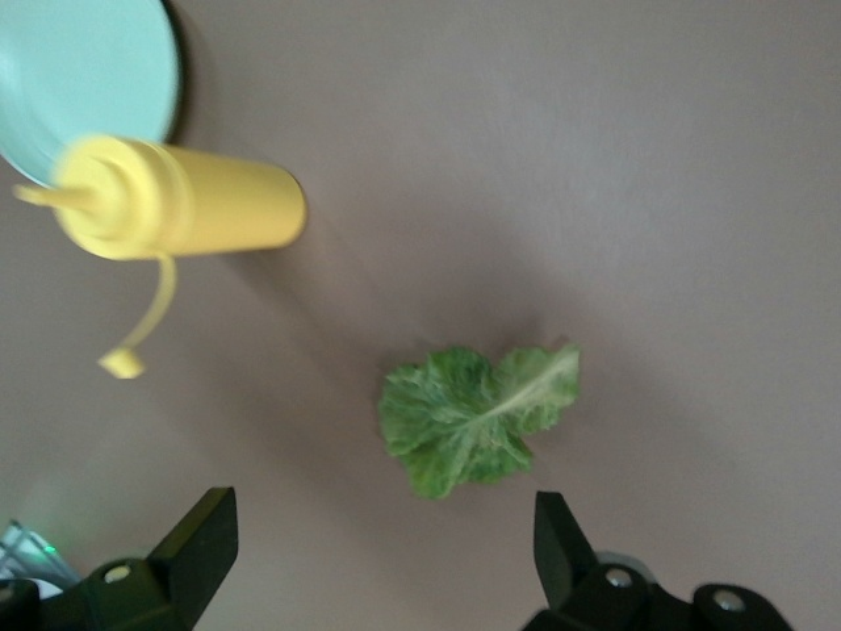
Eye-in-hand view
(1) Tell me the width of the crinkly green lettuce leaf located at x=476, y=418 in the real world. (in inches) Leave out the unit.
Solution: 4.2
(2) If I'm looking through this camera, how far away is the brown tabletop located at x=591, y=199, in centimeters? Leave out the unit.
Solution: 35.3
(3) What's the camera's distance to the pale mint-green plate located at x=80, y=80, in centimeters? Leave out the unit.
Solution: 41.8
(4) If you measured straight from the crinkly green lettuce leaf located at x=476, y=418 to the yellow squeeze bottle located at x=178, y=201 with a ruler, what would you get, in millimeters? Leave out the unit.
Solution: 245
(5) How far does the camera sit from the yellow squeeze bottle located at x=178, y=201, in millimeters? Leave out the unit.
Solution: 262
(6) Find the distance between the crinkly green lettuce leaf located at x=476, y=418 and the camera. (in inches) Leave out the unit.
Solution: 15.0
